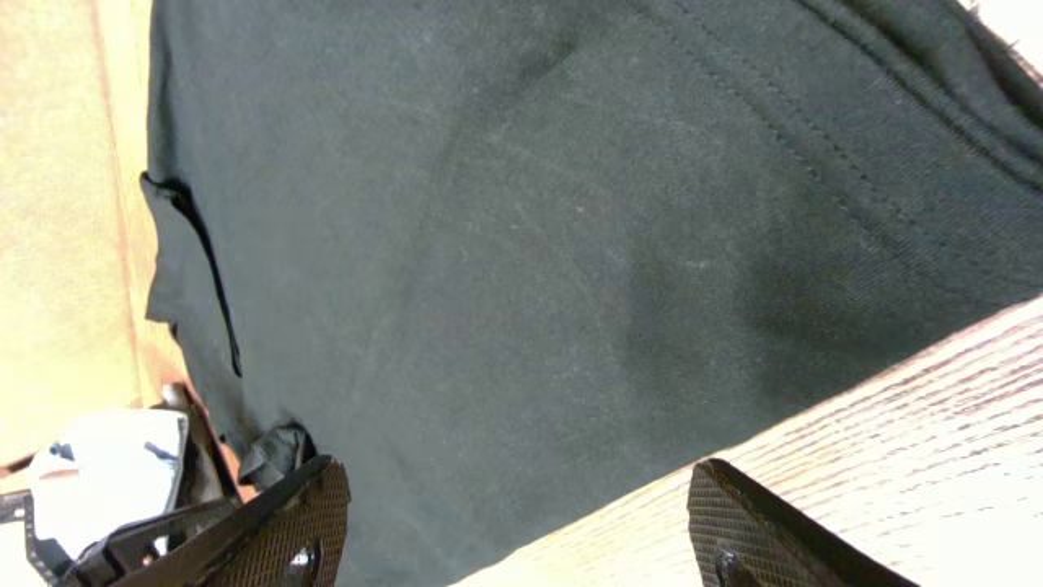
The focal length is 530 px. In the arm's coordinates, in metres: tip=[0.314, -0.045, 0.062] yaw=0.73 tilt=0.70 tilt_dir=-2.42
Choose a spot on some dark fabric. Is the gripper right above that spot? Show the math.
Dark fabric: pixel (571, 229)
Where the gripper would land: (687, 338)
Gap right in the picture ≈ -0.040 m
Gap up in the picture ≈ 0.023 m
Picture right, in the arm's axes = (cos(yaw), sin(yaw)) = (cos(0.73), sin(0.73)) = (0.745, 0.667)
Picture up, in the arm's axes = (-sin(yaw), cos(yaw)) = (-0.667, 0.745)
Move = gap right × picture right + gap up × picture up = -0.040 × (0.745, 0.667) + 0.023 × (-0.667, 0.745) = (-0.045, -0.010) m
Target = tip + move = (0.314, -0.045) + (-0.045, -0.010) = (0.269, -0.055) m
Distance to move = √((-0.045)² + (-0.010)²) = 0.046 m
Lined up (within 0.02 m)? 0.046 ≥ 0.02, so no
